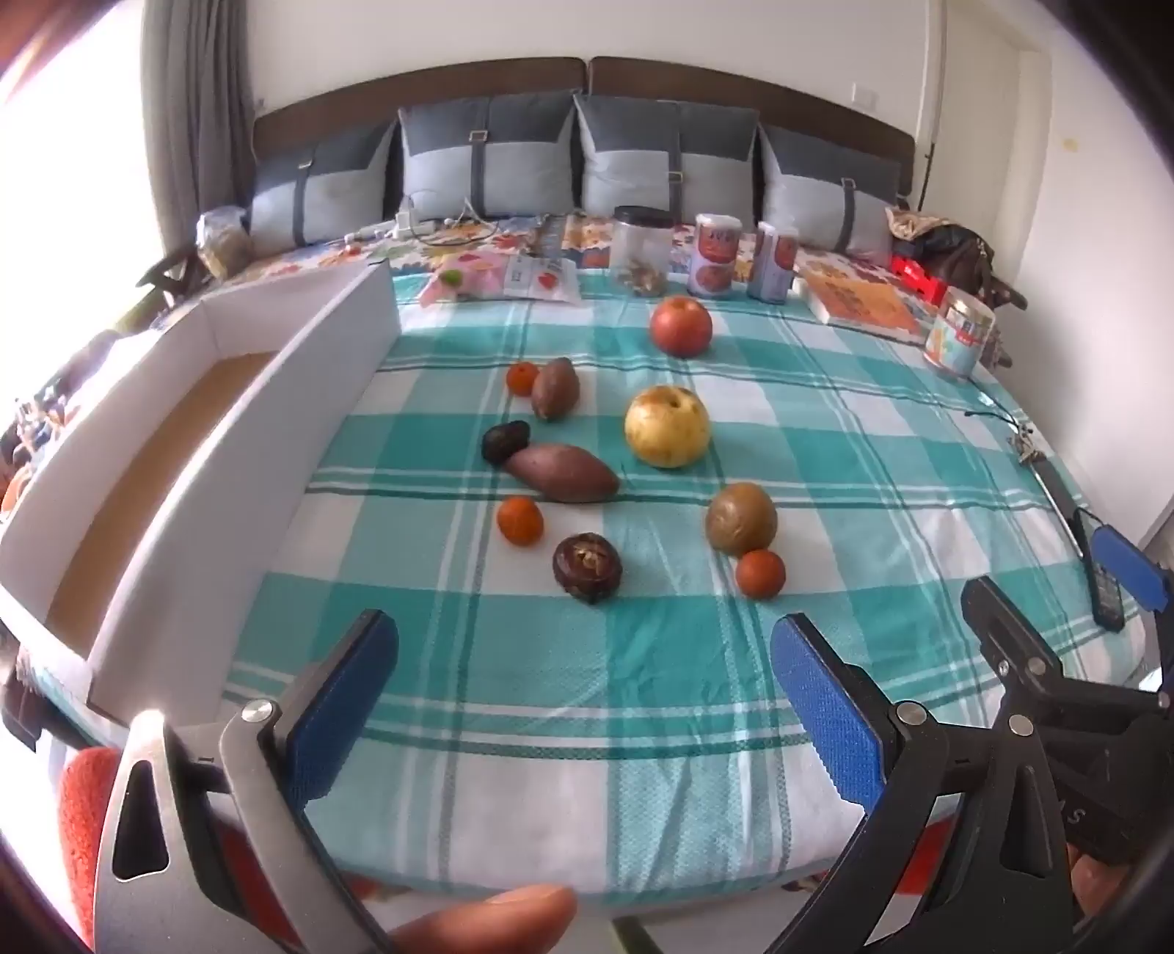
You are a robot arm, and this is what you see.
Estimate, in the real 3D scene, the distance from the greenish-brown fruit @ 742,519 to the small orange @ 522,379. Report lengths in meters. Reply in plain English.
The actual distance between the greenish-brown fruit @ 742,519 and the small orange @ 522,379 is close to 0.233 m.
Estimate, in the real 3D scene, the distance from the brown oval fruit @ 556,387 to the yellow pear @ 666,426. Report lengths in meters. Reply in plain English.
The actual distance between the brown oval fruit @ 556,387 and the yellow pear @ 666,426 is close to 0.102 m.
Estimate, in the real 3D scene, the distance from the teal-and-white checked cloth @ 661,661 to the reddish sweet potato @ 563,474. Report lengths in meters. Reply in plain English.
The actual distance between the teal-and-white checked cloth @ 661,661 and the reddish sweet potato @ 563,474 is close to 0.136 m.
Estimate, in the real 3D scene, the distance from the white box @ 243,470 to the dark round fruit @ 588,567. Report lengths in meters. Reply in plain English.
The actual distance between the white box @ 243,470 and the dark round fruit @ 588,567 is close to 0.234 m.
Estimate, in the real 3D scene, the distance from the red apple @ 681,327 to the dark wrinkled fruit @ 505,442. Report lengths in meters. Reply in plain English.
The actual distance between the red apple @ 681,327 and the dark wrinkled fruit @ 505,442 is close to 0.234 m.
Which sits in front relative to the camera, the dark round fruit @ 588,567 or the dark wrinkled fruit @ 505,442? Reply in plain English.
Measured from the camera, the closer of the dark round fruit @ 588,567 and the dark wrinkled fruit @ 505,442 is the dark round fruit.
